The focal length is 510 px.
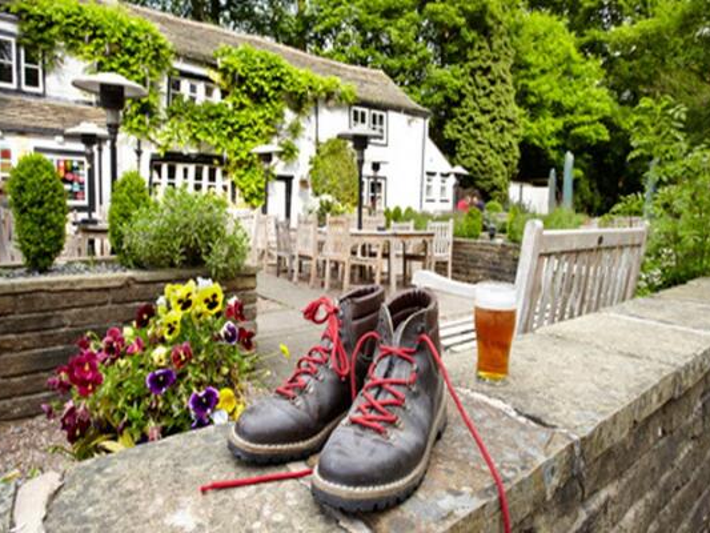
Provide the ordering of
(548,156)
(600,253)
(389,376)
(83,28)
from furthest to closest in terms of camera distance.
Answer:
(548,156)
(83,28)
(600,253)
(389,376)

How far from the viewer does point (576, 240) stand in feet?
8.04

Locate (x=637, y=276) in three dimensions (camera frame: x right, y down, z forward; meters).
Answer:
(1.78, 0.06, 3.17)

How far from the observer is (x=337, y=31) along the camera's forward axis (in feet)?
78.7

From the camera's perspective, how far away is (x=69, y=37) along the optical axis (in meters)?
12.0

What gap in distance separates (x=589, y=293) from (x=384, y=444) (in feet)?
7.51

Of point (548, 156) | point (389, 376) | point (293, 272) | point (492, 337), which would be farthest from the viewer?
point (548, 156)

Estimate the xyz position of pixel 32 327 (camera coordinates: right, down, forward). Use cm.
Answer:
(-179, 34, 285)

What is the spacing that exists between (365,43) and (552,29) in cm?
907

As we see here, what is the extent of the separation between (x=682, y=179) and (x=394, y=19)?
22.8 meters

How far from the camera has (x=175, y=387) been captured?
1.98 metres

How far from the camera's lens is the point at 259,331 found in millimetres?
4591

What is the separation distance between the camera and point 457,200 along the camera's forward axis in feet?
73.8

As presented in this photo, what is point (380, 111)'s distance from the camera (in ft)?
60.0

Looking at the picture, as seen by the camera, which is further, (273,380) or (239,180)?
(239,180)

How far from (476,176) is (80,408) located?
2259cm

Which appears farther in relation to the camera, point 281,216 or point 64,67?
point 281,216

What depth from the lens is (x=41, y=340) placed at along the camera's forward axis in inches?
113

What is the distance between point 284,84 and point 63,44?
5.73 metres

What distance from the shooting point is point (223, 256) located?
338 centimetres

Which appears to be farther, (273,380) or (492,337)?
(273,380)

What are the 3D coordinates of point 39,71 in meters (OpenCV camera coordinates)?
(-7.34, -4.54, 11.90)

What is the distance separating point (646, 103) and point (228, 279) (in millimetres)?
3146
